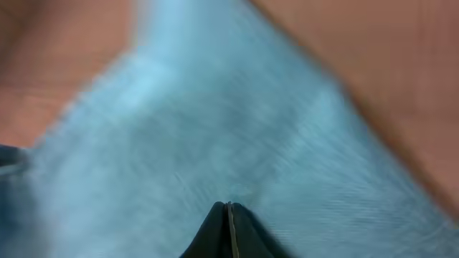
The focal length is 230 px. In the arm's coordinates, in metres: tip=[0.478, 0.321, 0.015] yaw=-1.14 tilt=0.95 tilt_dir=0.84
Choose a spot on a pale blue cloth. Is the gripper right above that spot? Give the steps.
Pale blue cloth: at (216, 120)
Spot straight below the gripper: (255, 217)
Gap right in the picture ≈ -0.028 m
Gap up in the picture ≈ 0.064 m
Picture right, in the arm's axes = (cos(yaw), sin(yaw)) = (cos(-1.14), sin(-1.14)) = (0.418, -0.909)
Picture up, in the arm's axes = (-sin(yaw), cos(yaw)) = (0.909, 0.418)
Move = gap right · picture right + gap up · picture up = -0.028 · (0.418, -0.909) + 0.064 · (0.909, 0.418) = (0.046, 0.052) m
Goal = tip + move = (0.478, 0.321) + (0.046, 0.052) = (0.524, 0.373) m
Distance to move = √(0.046² + 0.052²) = 0.069 m
Lined up (within 0.02 m)? 0.069 ≥ 0.02, so no
